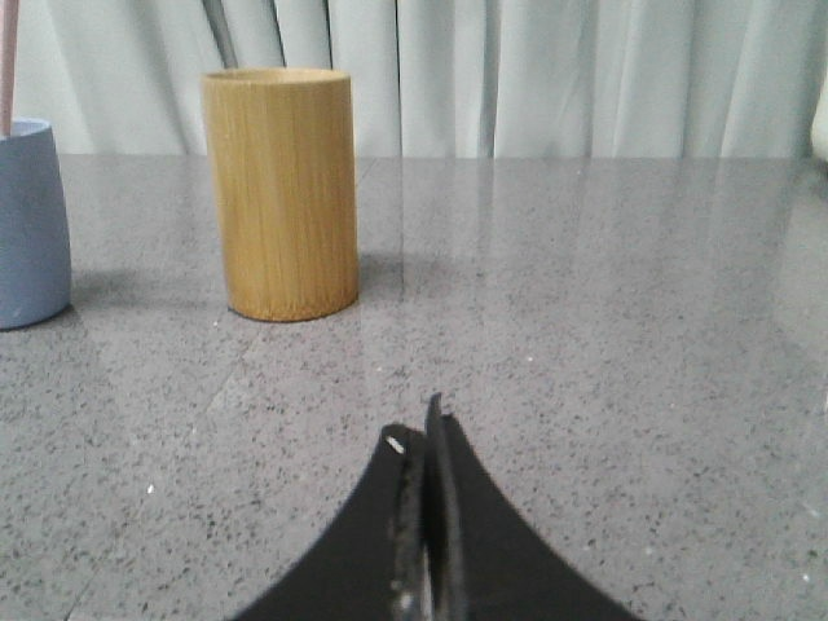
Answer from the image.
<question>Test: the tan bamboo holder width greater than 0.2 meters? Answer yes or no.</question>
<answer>no</answer>
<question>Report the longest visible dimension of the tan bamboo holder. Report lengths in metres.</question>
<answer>0.150</answer>
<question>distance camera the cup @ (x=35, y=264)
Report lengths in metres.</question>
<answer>0.356</answer>
